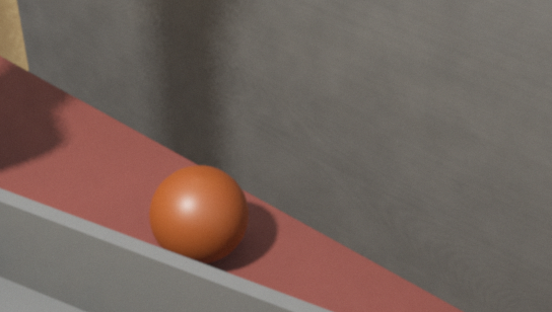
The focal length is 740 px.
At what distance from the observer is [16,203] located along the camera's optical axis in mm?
446

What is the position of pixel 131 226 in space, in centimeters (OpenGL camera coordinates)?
(-10.4, -5.1, -54.3)

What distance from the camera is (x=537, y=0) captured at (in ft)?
2.148

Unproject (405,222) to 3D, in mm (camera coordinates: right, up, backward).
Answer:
(155, -80, -884)

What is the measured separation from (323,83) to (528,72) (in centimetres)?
25.0

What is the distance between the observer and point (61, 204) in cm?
55.8

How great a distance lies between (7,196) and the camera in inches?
17.72

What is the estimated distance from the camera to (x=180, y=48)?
99.2 cm

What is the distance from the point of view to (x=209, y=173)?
491mm

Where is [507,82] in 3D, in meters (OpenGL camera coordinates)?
(0.225, 0.071, -0.711)

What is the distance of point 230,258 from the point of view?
0.522 metres

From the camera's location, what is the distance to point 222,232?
0.481 m

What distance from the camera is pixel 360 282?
1.676ft
